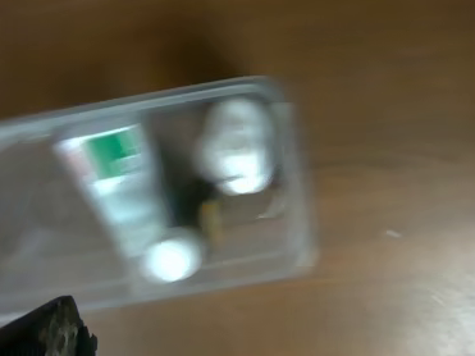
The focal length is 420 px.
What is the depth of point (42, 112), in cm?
36.0
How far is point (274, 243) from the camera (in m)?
0.378
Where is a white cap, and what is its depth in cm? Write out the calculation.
Pixel: (172, 259)
Edges: (150, 278), (200, 235)
Size in the image = √((200 - 150)² + (278 - 235)²) = 66 px
Actual size ≈ 4.2 cm
Depth = focal length · actual size / size in the image = 420 · 4.2 / 66 = 26.7 cm
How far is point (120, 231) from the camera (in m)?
0.335
